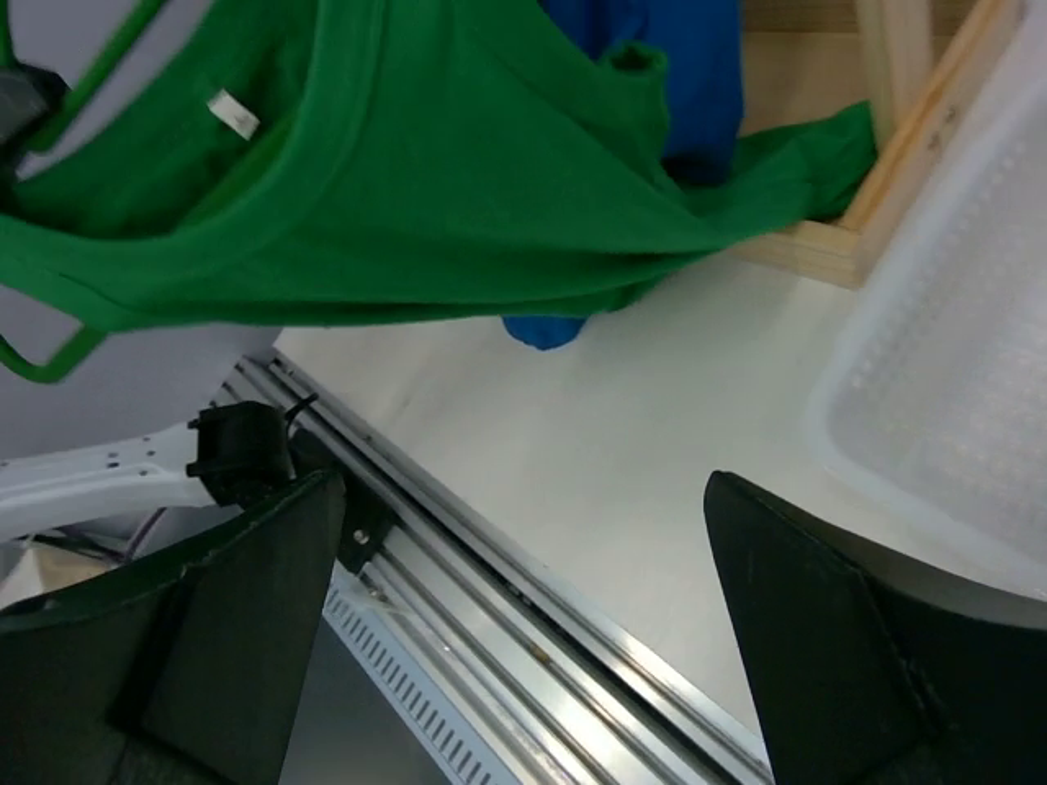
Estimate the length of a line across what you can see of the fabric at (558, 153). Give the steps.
True span ~ 49.4 cm
Edges: (49, 169), (872, 144)
Span in pixels = sqrt((872 - 49)**2 + (169 - 144)**2) = 823 px
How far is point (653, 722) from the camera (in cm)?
41.3
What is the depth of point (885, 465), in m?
0.396
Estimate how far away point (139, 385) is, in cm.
78.9
